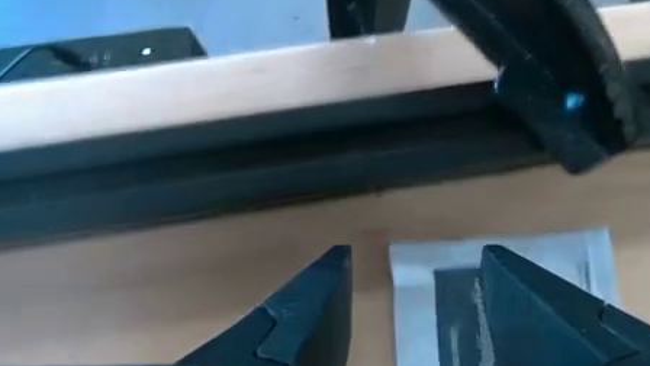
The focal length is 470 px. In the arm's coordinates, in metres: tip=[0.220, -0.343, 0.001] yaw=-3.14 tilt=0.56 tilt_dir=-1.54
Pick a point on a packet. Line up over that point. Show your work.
Packet: at (459, 334)
Spot straight below the gripper: (420, 263)
Offset right in the image ≈ 0.009 m
Offset up in the image ≈ -0.017 m
Image right, in the arm's axes = (cos(yaw), sin(yaw)) = (cos(-3.14), sin(-3.14)) = (-1.000, -0.002)
Image up, in the arm's axes = (-sin(yaw), cos(yaw)) = (0.002, -1.000)
Move = offset right · image right + offset up · image up = 0.009 · (-1.000, -0.002) + (-0.017) · (0.002, -1.000) = (-0.009, 0.017) m
Goal = tip + move = (0.220, -0.343) + (-0.009, 0.017) = (0.211, -0.326) m
Length of the move = √((-0.009)² + 0.017²) = 0.019 m
Lined up to begin with (within 0.02 m)? 0.019 < 0.02, so yes
